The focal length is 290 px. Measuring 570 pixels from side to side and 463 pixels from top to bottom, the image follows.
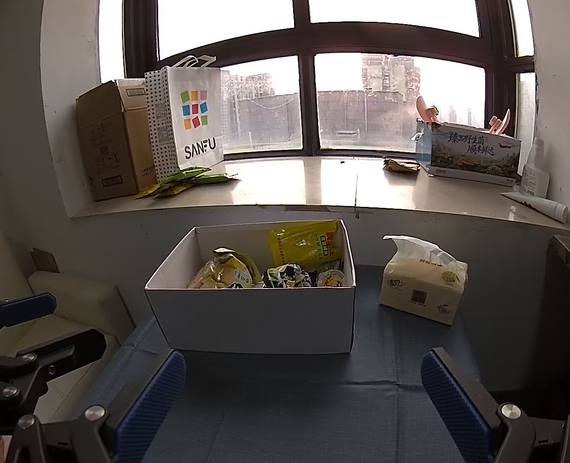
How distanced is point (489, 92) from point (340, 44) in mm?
580

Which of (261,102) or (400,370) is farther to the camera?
(261,102)

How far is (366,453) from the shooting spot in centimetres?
23.1

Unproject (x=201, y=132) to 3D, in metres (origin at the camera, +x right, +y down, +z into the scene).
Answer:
(-0.308, -0.372, 0.990)

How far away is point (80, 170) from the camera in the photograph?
2.668ft

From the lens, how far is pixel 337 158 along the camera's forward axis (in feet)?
3.25

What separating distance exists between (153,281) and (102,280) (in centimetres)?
65.8

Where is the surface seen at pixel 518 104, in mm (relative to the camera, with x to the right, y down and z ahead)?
(807, -496, 685)

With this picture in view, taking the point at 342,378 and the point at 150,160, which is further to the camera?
the point at 150,160

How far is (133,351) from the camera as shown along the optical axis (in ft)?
1.33

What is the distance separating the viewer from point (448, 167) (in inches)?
28.51

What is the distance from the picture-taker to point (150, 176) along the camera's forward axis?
885mm

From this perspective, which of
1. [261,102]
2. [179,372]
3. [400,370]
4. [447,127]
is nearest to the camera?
[179,372]

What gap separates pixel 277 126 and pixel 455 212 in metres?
0.79

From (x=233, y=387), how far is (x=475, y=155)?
84.2cm

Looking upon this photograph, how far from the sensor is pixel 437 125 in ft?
2.25

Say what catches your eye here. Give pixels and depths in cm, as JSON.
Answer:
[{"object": "printed box", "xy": [472, 151], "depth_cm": 68.0}, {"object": "tissue pack", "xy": [424, 286], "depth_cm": 39.9}, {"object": "brown carton", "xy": [111, 139], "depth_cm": 76.9}, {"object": "SANFU bag", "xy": [189, 118], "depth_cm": 91.1}, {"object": "tall yellow bag", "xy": [308, 244], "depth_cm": 49.8}, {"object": "white cardboard box", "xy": [254, 316], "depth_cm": 35.8}]

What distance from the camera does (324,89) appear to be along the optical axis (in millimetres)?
980
